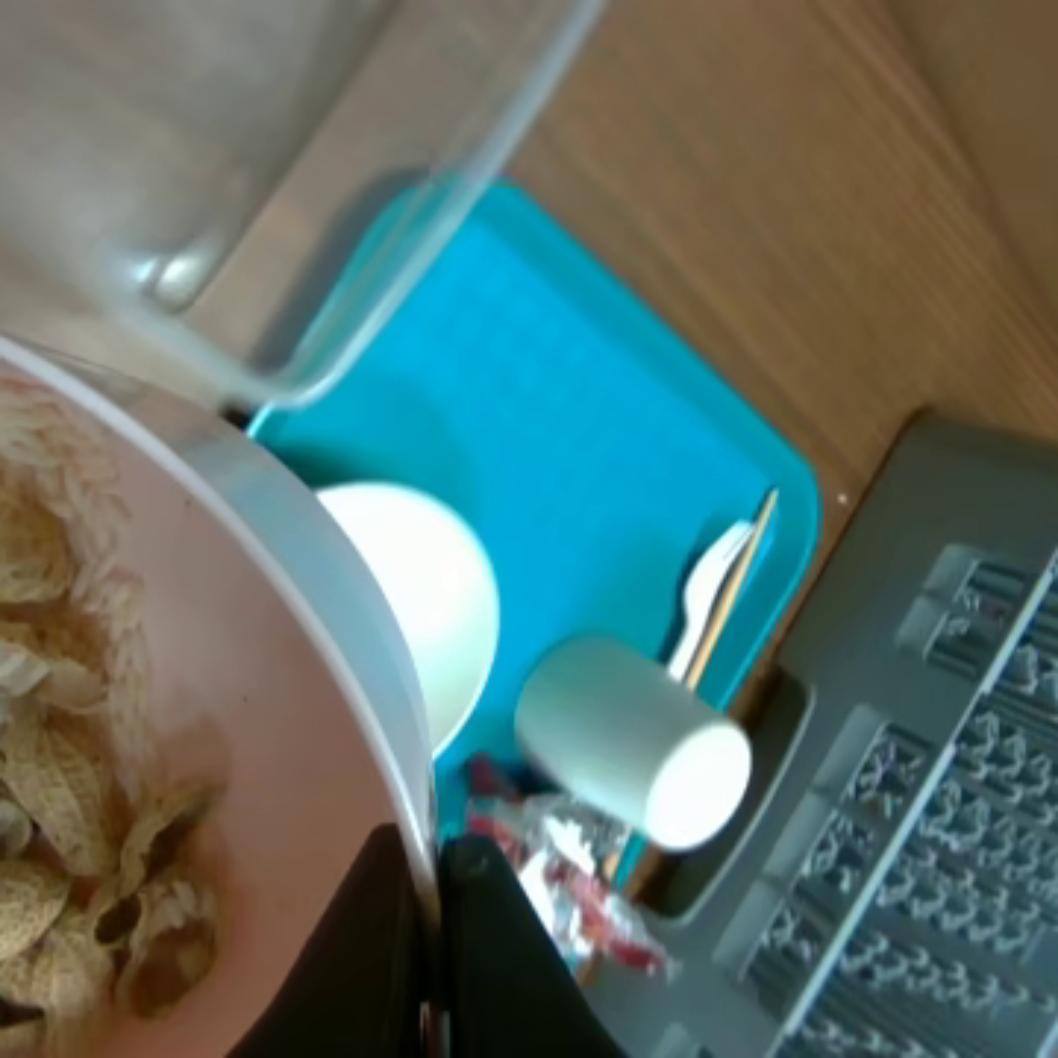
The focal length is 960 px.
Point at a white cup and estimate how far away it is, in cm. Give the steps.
Position in the image: (627, 739)
Edge pixels: (529, 677), (738, 803)
Apparent size = sqrt((738 - 529)**2 + (803 - 677)**2) = 244 px
Physical size ~ 10.3 cm
Depth = focal length * physical size / apparent size = 960 * 10.3 / 244 = 40.5 cm
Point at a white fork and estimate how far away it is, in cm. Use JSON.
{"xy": [718, 556], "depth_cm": 47.5}
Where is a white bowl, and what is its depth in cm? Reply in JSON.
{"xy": [412, 539], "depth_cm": 33.9}
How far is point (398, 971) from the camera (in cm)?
6.5
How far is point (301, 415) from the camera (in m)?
0.345
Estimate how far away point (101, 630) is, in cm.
13.0
